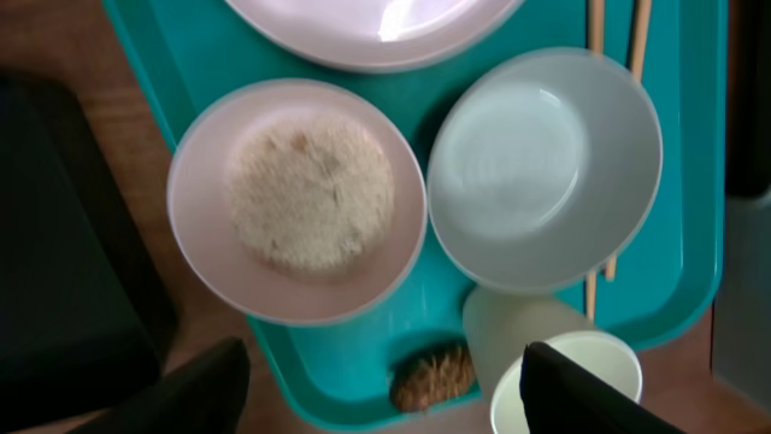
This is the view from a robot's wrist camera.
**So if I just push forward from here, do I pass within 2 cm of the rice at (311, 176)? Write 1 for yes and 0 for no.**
0

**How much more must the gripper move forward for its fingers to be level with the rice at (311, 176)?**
13.0 cm

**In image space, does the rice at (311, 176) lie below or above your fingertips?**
above

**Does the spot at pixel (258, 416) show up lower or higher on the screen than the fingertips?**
lower

